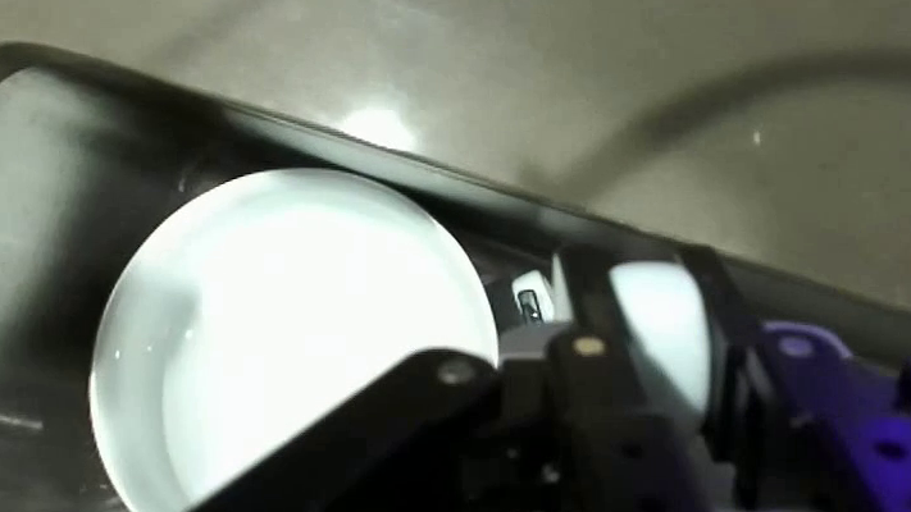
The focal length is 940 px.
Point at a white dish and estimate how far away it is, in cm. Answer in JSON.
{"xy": [300, 278], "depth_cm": 38.0}
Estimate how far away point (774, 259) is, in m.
0.238
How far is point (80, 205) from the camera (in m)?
0.376
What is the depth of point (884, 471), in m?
0.094
